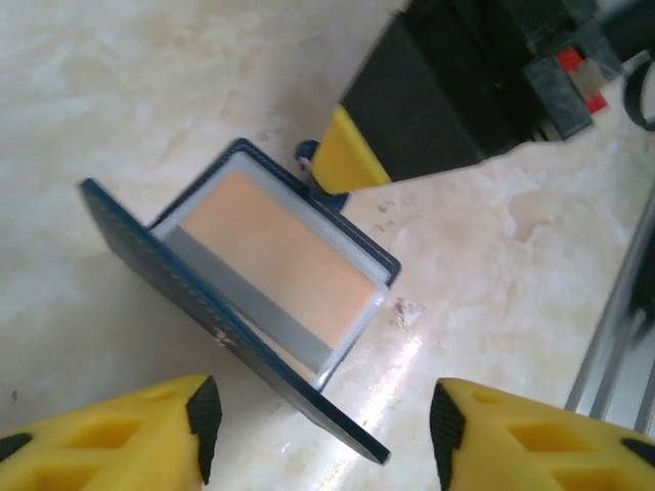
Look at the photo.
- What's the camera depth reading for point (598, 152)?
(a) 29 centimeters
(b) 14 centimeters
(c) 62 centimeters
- (a)
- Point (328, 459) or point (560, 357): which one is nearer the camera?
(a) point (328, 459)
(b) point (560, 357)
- (a)
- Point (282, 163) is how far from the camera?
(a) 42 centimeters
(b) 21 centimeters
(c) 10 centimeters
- (b)
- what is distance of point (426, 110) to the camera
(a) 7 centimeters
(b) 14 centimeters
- (b)
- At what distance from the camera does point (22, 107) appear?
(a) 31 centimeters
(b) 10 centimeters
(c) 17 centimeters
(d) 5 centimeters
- (c)
